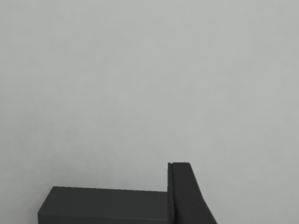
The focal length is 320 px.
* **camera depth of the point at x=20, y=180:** 26.8 cm
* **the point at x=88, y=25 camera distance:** 22.9 cm
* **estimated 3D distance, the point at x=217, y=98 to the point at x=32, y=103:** 14.1 cm
